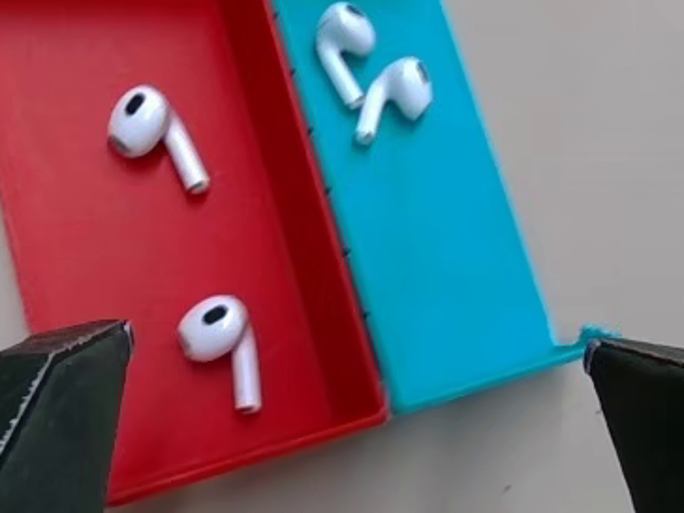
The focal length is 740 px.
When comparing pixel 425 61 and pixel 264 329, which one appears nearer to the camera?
pixel 264 329

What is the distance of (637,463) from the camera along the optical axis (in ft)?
0.300

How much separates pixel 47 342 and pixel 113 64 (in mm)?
139

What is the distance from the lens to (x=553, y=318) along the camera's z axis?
0.743ft

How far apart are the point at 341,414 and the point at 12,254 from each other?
91mm

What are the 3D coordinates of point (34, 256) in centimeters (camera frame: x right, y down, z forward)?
(-7.6, 0.0, 18.1)

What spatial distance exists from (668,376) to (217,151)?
14.8 centimetres

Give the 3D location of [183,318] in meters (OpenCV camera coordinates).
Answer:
(-0.040, 0.016, 0.185)

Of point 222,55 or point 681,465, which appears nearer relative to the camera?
point 681,465

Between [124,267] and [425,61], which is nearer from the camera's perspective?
[124,267]

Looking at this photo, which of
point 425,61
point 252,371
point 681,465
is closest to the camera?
point 681,465

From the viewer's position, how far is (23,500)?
0.207 ft

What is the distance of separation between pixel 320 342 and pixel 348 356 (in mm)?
15

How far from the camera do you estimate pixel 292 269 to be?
20.2cm

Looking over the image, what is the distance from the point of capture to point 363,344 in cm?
17.5

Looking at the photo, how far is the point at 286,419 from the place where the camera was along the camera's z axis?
0.620 ft

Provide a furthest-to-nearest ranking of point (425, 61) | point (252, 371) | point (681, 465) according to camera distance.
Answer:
point (425, 61) → point (252, 371) → point (681, 465)

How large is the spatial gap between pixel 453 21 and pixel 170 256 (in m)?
0.125

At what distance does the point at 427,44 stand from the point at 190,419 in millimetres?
139

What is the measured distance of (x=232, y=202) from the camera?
0.203 meters

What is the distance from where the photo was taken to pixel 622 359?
92 mm

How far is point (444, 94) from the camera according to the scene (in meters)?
0.238

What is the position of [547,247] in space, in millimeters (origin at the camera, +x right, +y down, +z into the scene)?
(64, -3, 234)
